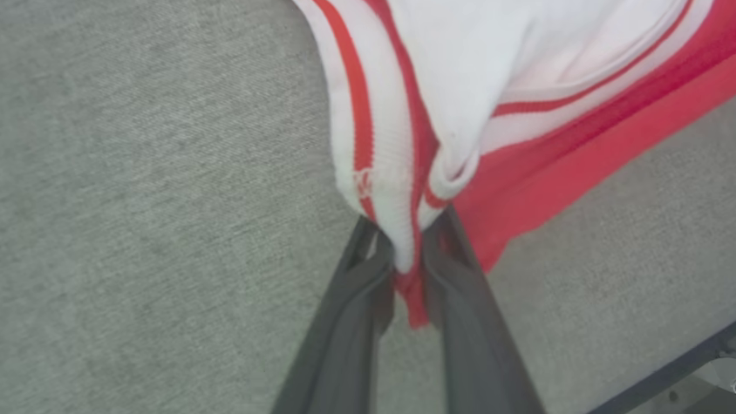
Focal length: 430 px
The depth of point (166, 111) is 15.3 cm.
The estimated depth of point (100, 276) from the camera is 15.3 cm.
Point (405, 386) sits 15.6 cm from the camera.
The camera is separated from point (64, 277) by 15.3 cm.
